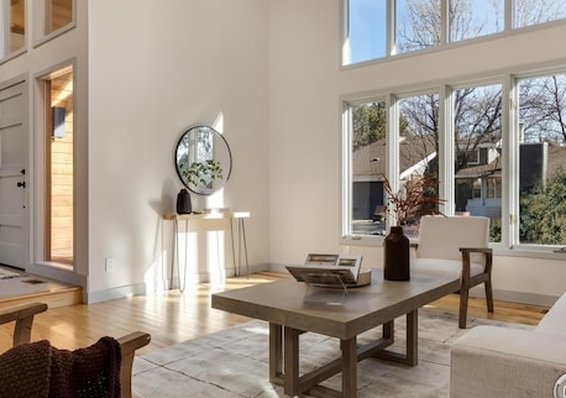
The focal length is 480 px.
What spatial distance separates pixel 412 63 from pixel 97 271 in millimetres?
3668

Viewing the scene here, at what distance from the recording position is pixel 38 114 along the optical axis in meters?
5.19

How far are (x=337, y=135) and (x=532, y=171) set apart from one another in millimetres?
2114

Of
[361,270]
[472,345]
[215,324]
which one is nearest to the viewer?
[472,345]

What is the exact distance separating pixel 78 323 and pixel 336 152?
3.13 m

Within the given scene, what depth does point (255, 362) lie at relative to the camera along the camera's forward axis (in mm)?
2828

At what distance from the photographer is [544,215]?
163 inches

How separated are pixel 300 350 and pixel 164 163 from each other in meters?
2.69

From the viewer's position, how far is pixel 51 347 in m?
0.98

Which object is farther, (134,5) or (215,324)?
(134,5)

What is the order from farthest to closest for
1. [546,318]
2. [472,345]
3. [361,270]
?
[361,270]
[546,318]
[472,345]

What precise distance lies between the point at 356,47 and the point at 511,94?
1882 millimetres

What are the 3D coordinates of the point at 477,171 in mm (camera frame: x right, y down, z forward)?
(1889, -270, 4563)

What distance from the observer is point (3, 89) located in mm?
5707

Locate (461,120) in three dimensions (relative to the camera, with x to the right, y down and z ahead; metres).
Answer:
(1.78, -0.78, 4.67)

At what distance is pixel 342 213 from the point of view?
216 inches

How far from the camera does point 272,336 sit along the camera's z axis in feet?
8.34

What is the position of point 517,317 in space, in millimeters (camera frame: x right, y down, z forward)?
(1842, 925, 3748)

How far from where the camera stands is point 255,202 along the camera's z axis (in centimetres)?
594

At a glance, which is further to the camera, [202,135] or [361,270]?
[202,135]

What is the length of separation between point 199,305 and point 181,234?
3.51ft

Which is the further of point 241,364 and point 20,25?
point 20,25

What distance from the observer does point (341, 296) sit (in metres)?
2.41
